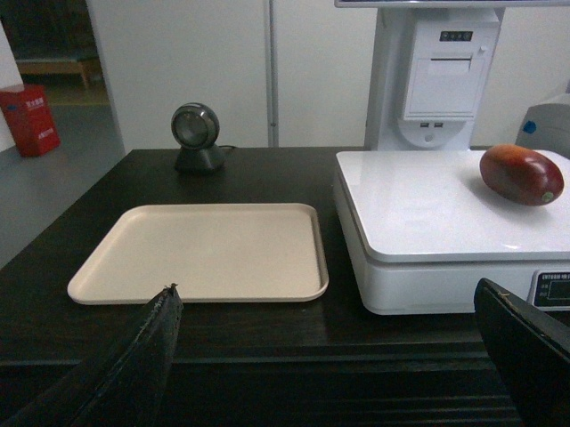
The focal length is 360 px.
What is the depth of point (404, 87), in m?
0.57
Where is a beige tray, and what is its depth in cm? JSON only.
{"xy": [224, 253], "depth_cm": 48.1}
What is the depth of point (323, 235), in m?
0.52
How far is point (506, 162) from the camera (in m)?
0.41
